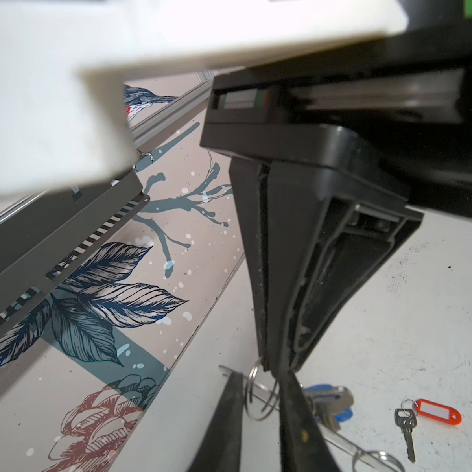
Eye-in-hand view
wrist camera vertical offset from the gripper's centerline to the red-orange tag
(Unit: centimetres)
down 24.6 cm

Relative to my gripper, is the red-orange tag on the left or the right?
right

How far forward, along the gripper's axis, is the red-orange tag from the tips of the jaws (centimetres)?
13.2 cm

